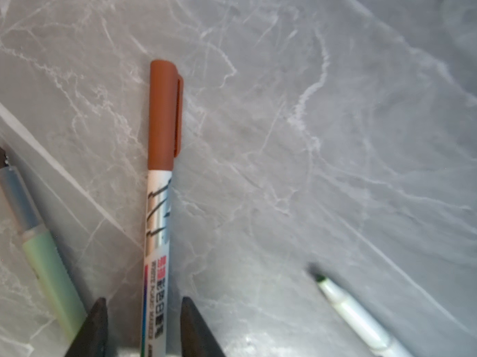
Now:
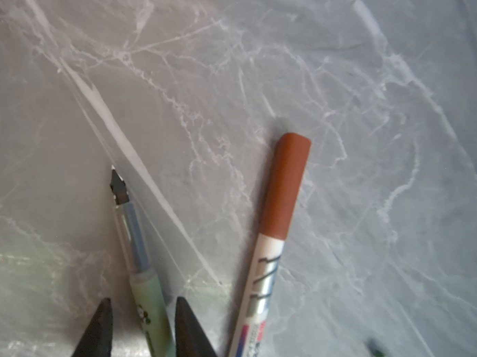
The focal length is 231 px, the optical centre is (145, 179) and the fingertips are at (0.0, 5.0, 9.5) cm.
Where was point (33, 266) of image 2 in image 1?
out of view
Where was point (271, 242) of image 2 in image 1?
[155, 175]
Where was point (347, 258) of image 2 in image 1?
[262, 178]
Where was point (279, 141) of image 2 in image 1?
[150, 74]
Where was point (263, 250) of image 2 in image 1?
[150, 185]
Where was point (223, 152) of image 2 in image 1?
[101, 101]
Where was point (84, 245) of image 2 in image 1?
out of view
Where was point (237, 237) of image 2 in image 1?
[133, 181]
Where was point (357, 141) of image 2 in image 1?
[245, 52]
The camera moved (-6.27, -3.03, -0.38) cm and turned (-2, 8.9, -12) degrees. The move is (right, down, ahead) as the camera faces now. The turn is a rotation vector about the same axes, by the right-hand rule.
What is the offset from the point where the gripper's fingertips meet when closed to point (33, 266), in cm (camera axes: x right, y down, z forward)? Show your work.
In image 1: out of view, so can't triangulate
Depth by eye ≈ 9.7 cm
Right of the camera ≈ -4.7 cm
Down from the camera ≈ 3.4 cm
From the fingertips = (right, down, depth) - fingertips = (-4.7, 3.4, 9.7) - (0.0, 5.0, 9.5) = (-4.7, -1.6, 0.2) cm
Would the fingertips close on that exact spot? maybe
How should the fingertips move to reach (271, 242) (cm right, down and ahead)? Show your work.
In image 1: (155, 175)
Lens distortion: small
Corrected for the turn = (155, 175) rotated by (2, -8.9, 12) degrees = (121, 165)
Parallax in x = 121 - 271 = -150 px
Pixels from centre = 121 - 145 = -24 px
Depth = (focal length × move right - pixels from centre × move ahead) / parallax = (231 × (-6.27) - (-24) × (-0.38)) / (-150) = (-1448.37 - 9.12) / (-150) = -1457.49 / (-150) = 9.7 cm
Right of the camera ≈ 5.3 cm
Down from the camera ≈ 2.5 cm
From the fingertips = (right, down, depth) - fingertips = (5.3, 2.5, 9.7) - (0.0, 5.0, 9.5) = (5.3, -2.5, 0.2) cm
Would the fingertips close on that exact spot? no
